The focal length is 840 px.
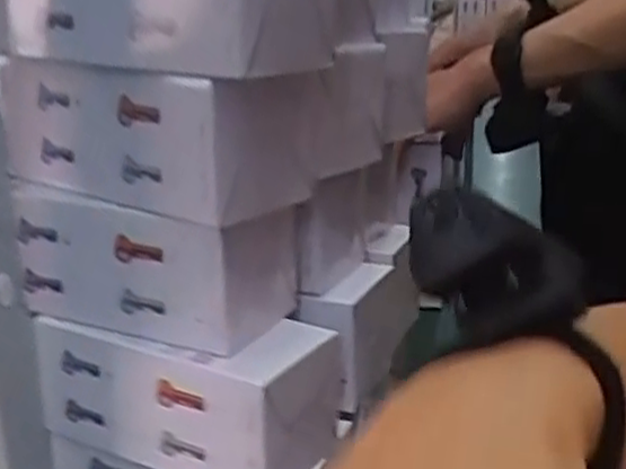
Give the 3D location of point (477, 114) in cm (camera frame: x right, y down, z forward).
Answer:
(14.9, -10.9, 75.9)

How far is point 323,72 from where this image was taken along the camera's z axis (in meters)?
0.401

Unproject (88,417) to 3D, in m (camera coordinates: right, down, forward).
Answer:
(-0.125, 0.102, 0.473)

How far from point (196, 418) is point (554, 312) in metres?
0.240

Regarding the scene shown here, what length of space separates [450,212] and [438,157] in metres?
0.503

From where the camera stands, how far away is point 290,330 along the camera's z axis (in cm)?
45.9

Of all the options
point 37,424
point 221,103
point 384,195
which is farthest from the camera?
point 384,195

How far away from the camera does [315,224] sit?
1.543 ft

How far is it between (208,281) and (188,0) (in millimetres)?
134

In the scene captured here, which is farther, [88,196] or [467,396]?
[88,196]

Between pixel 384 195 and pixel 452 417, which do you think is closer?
pixel 452 417

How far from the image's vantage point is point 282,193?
426 millimetres

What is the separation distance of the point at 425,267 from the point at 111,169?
23.3 cm

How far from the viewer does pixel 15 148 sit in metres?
0.474

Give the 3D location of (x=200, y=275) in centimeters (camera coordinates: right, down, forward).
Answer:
(-5.5, 2.0, 41.6)

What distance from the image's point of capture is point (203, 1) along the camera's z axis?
35.4 cm

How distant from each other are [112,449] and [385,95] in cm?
25.4

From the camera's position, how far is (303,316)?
0.478 metres

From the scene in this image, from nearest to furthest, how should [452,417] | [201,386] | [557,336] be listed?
[452,417]
[557,336]
[201,386]

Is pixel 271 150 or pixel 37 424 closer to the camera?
pixel 271 150

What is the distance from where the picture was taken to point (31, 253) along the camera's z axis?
1.522 ft

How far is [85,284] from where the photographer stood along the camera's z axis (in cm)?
45.4

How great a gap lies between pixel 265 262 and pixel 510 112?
371 mm
